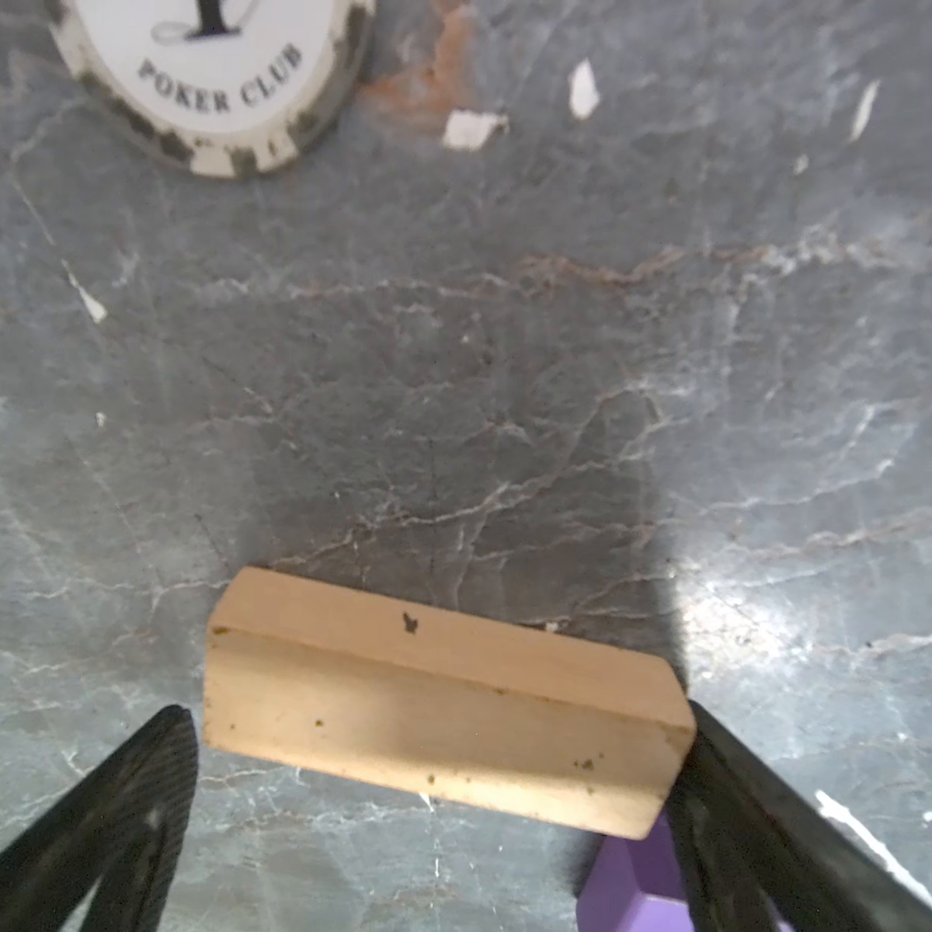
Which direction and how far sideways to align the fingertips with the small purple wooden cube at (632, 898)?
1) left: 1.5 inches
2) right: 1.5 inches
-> 2
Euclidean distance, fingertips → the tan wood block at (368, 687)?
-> 1.0 inches
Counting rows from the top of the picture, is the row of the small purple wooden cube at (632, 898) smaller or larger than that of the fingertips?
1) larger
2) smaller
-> 1
